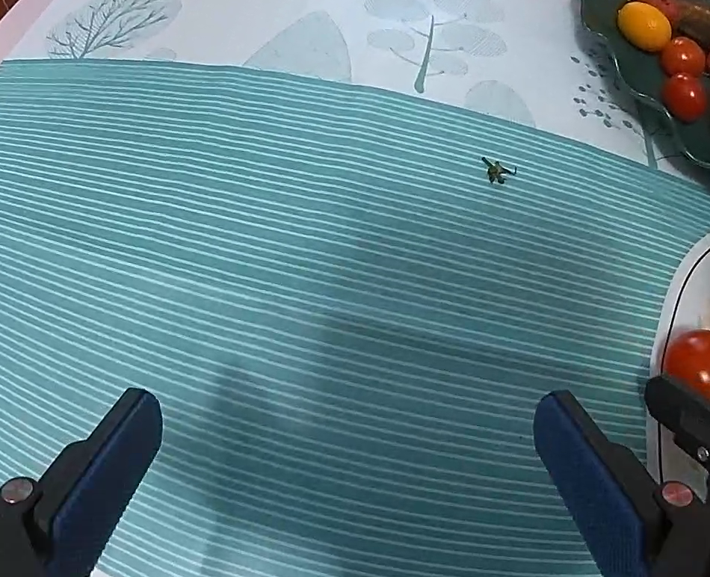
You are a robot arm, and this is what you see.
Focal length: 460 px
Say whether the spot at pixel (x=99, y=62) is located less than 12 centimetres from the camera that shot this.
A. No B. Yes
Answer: A
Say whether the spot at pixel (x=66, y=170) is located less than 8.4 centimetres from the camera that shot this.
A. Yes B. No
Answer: B
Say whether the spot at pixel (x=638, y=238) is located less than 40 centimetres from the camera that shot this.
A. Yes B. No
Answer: A
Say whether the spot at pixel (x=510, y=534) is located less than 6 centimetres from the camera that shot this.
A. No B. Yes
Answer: A
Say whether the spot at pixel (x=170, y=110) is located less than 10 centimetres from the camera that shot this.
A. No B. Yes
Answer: A
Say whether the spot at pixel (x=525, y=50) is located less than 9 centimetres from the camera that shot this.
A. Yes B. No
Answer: B
